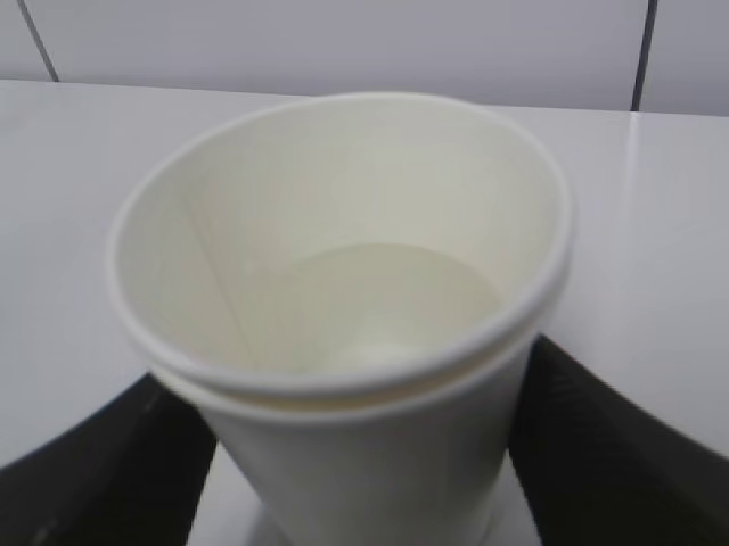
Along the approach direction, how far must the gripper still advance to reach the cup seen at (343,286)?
Approximately 20 mm.

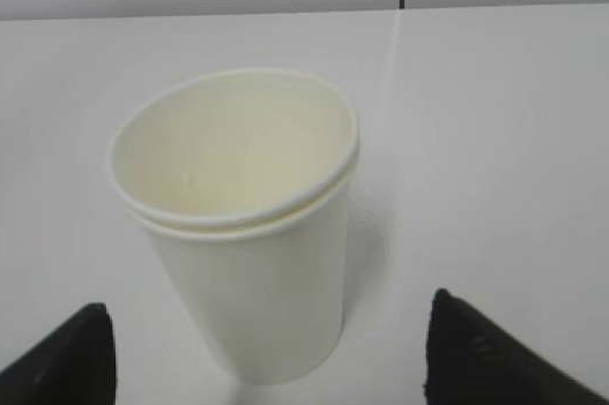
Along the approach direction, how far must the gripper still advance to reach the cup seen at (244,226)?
Approximately 31 mm.

